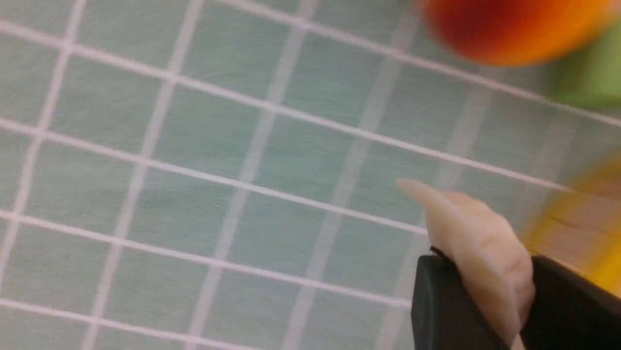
In the real scene, point column 48, row 247 and point column 308, row 212 are separated by 12.2 cm, point to point.
In the real scene, point column 231, row 36 and point column 223, row 266 are separated by 10.8 cm, point to point.
In the real scene, point column 338, row 282 and point column 384, row 231 are separated by 3.4 cm, point to point.
The depth of point column 48, row 247 is 20.4 cm.
Point column 308, row 212 sits 21.2 cm from the camera.
Seen from the camera, point column 338, row 282 lies at a depth of 21.7 cm.
Point column 223, row 266 has a depth from the camera of 21.1 cm.
The distance from the camera to point column 384, row 231 is 21.6 cm.
